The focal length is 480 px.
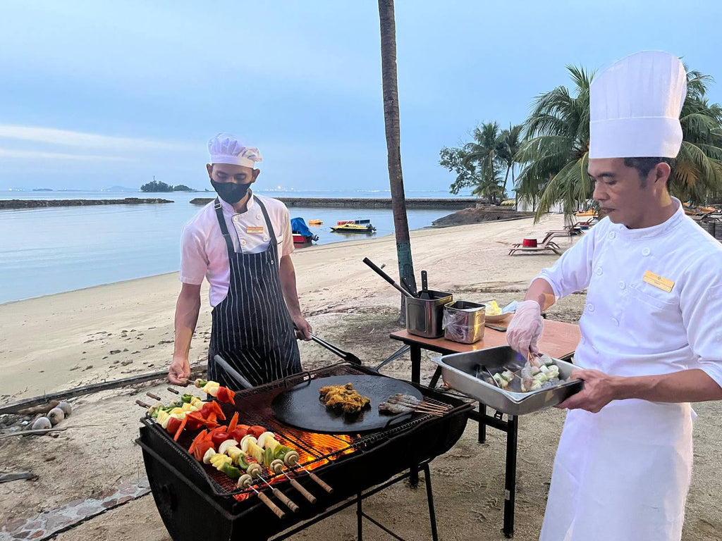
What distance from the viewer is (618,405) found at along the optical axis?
5.84 feet

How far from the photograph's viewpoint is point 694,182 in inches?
628

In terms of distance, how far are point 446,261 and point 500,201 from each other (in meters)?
39.7

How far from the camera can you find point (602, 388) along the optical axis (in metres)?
1.58

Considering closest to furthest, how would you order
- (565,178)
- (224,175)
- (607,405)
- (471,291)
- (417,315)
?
(607,405) < (224,175) < (417,315) < (471,291) < (565,178)

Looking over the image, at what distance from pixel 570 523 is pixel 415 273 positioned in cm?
1164

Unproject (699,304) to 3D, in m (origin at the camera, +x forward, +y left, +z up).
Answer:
(1.50, -1.05, -0.11)

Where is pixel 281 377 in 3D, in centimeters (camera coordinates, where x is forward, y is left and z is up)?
(305, 50, -67)

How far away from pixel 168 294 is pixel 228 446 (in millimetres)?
13322

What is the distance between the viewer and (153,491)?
233 centimetres

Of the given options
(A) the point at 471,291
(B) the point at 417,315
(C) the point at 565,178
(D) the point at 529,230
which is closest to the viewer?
(B) the point at 417,315

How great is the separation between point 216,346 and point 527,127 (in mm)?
20400

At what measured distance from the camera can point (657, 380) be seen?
1.54 meters

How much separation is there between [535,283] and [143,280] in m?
18.0

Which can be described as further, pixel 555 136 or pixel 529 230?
pixel 529 230

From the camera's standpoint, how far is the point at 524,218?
4141 centimetres

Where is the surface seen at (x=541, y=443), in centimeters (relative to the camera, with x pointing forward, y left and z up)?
(392, -146, -140)

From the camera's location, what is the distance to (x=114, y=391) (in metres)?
5.55

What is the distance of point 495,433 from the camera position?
13.7 feet

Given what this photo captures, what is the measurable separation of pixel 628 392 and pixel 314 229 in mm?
42561

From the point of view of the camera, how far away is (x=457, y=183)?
5647 cm

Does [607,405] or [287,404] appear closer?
[607,405]

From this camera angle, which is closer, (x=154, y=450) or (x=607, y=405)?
(x=607, y=405)
